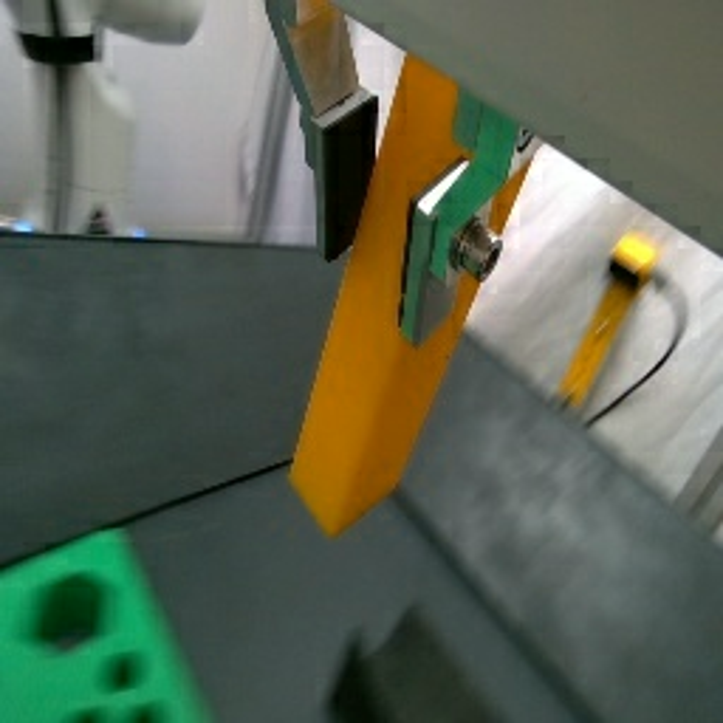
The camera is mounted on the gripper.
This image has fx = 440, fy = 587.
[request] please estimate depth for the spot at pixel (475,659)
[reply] About 18.0 inches
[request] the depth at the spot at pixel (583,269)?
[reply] About 24.8 inches
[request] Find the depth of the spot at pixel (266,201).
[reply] About 42.1 inches
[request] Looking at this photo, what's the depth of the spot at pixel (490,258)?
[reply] About 4.3 inches
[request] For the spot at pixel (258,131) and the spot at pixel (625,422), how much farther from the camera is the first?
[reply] About 17.2 inches
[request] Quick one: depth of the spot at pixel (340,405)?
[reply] About 6.8 inches
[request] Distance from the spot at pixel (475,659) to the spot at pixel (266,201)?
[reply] About 34.4 inches
